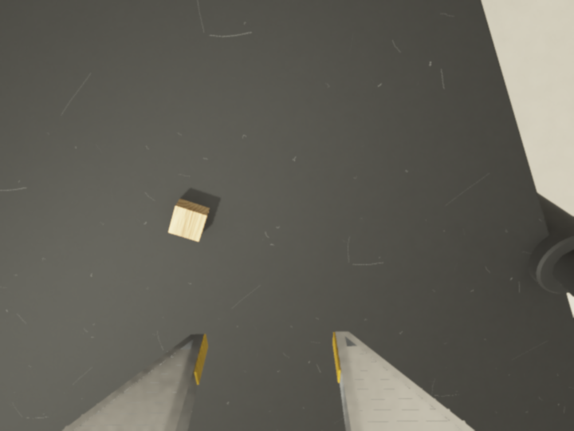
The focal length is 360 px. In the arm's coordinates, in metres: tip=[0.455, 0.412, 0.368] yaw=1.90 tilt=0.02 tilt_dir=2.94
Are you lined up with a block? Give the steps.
Block: at (188, 219)
Where the gripper would land: (278, 138)
Error right in the image ≈ -0.105 m
Error up in the image ≈ -0.085 m
Image right, in the arm's axes = (cos(yaw), sin(yaw)) = (cos(1.90), sin(1.90)) = (-0.323, 0.946)
Image up, in the arm's axes = (-sin(yaw), cos(yaw)) = (-0.946, -0.323)
Move = error right × image right + error up × image up = -0.105 × (-0.323, 0.946) + (-0.085) × (-0.946, -0.323) = (0.114, -0.072) m
New position = tip + move = (0.455, 0.412) + (0.114, -0.072) = (0.569, 0.340) m
Distance to move = √(0.114² + (-0.072)²) = 0.135 m
Lined up (within 0.02 m)? 0.135 ≥ 0.02, so no
